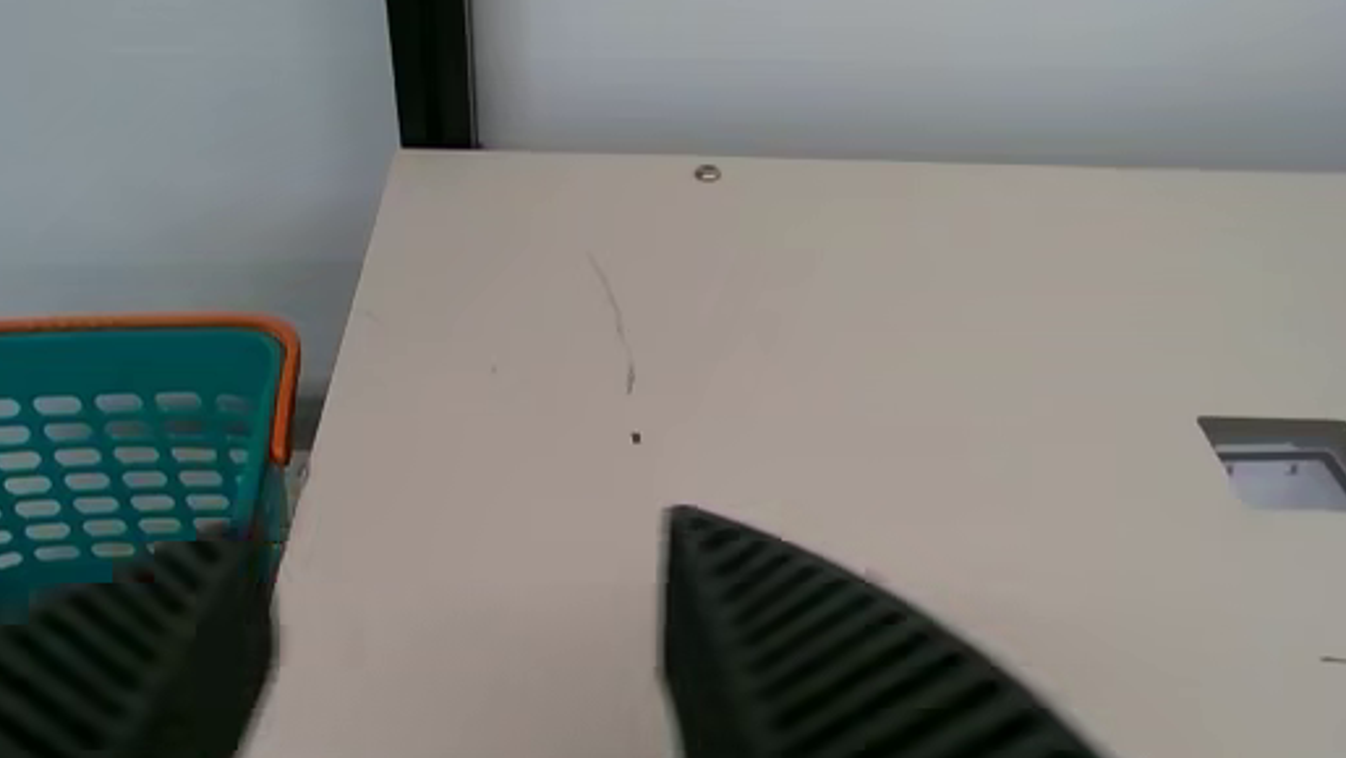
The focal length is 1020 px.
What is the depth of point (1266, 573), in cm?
36.4
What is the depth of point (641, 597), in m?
0.36
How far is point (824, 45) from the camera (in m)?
0.55
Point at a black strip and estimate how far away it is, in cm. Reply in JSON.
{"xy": [445, 24], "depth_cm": 51.4}
